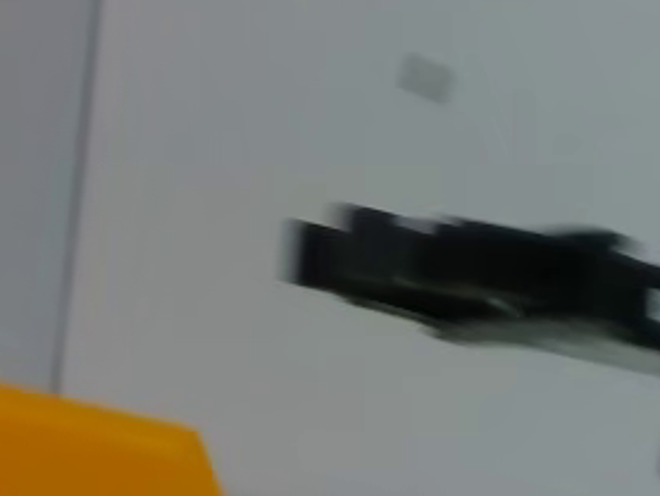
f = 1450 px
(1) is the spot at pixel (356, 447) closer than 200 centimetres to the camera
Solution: yes
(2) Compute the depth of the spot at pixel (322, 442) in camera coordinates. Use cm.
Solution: 82.6 centimetres
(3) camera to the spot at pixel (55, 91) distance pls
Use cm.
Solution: 81.5 centimetres
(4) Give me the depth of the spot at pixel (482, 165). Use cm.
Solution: 79.3 centimetres
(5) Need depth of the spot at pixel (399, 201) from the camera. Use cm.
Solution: 80.6 centimetres
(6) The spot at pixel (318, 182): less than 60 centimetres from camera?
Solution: no
